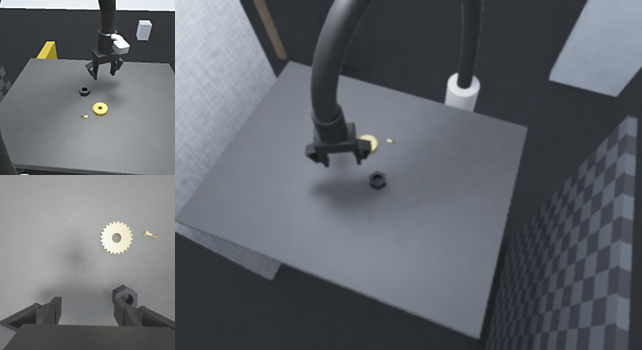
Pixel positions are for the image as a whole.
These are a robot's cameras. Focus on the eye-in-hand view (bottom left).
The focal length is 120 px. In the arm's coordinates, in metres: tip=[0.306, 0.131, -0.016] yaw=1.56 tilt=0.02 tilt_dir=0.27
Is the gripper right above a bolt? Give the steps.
Bolt: at (150, 234)
Where the gripper would land: (85, 285)
Gap right in the image ≈ 0.110 m
Gap up in the image ≈ 0.098 m
Image right, in the arm's axes = (cos(yaw), sin(yaw)) = (cos(1.56), sin(1.56)) = (0.011, 1.000)
Image up, in the arm's axes = (-sin(yaw), cos(yaw)) = (-1.000, 0.011)
Move = gap right · image right + gap up · image up = 0.110 · (0.011, 1.000) + 0.098 · (-1.000, 0.011) = (-0.097, 0.111) m
New position = tip + move = (0.306, 0.131) + (-0.097, 0.111) = (0.209, 0.242) m
Distance to move = √((-0.097)² + 0.111²) = 0.147 m
Lined up (within 0.02 m)? 0.147 ≥ 0.02, so no
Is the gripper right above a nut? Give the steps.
Nut: at (125, 290)
Where the gripper would land: (85, 285)
Gap right in the image ≈ 0.068 m
Gap up in the image ≈ 0.001 m
Image right, in the arm's axes = (cos(yaw), sin(yaw)) = (cos(1.56), sin(1.56)) = (0.011, 1.000)
Image up, in the arm's axes = (-sin(yaw), cos(yaw)) = (-1.000, 0.011)
Move = gap right · image right + gap up · image up = 0.068 · (0.011, 1.000) + 0.001 · (-1.000, 0.011) = (0.000, 0.068) m
New position = tip + move = (0.306, 0.131) + (0.000, 0.068) = (0.306, 0.199) m
Distance to move = √(0.000² + 0.068²) = 0.068 m
Lined up (within 0.02 m)? 0.068 ≥ 0.02, so no
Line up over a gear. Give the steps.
Gear: at (121, 236)
Where the gripper would land: (85, 285)
Gap right in the image ≈ 0.058 m
Gap up in the image ≈ 0.093 m
Image right, in the arm's axes = (cos(yaw), sin(yaw)) = (cos(1.56), sin(1.56)) = (0.011, 1.000)
Image up, in the arm's axes = (-sin(yaw), cos(yaw)) = (-1.000, 0.011)
Move = gap right · image right + gap up · image up = 0.058 · (0.011, 1.000) + 0.093 · (-1.000, 0.011) = (-0.092, 0.059) m
New position = tip + move = (0.306, 0.131) + (-0.092, 0.059) = (0.214, 0.190) m
Distance to move = √((-0.092)² + 0.059²) = 0.109 m
Lined up before moving (within 0.02 m)? 0.109 ≥ 0.02, so no
